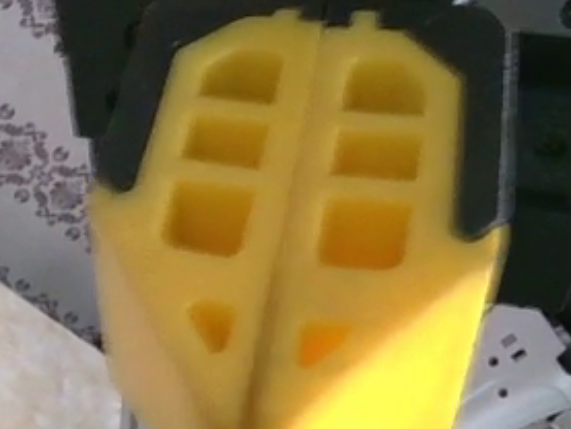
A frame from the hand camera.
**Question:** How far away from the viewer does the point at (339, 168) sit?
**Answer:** 107 mm.

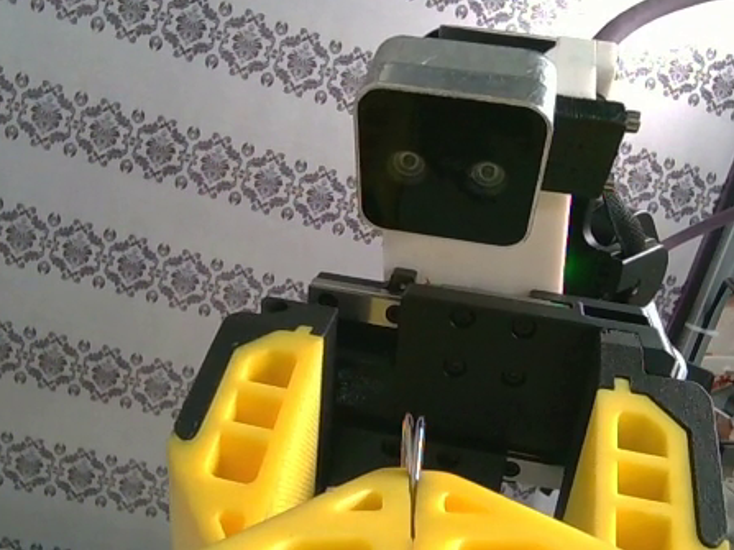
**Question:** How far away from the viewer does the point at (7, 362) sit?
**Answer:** 755 mm.

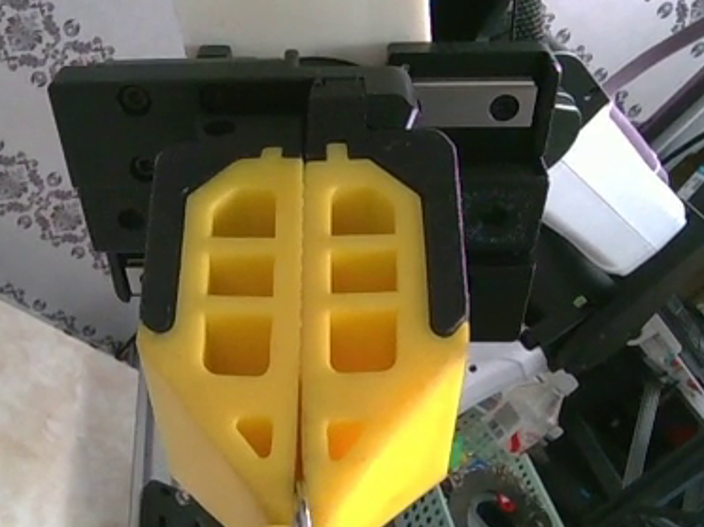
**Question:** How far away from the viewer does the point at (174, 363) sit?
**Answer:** 110 mm.

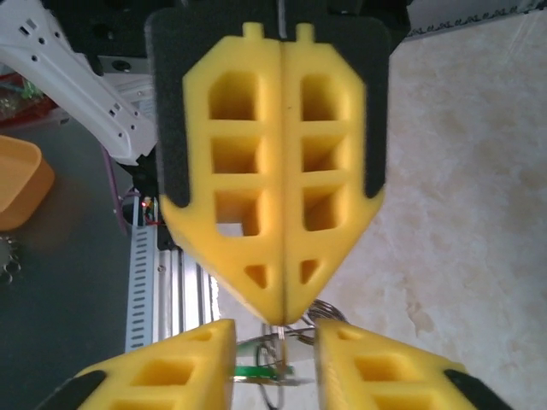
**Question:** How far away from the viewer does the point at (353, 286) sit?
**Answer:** 468 mm.

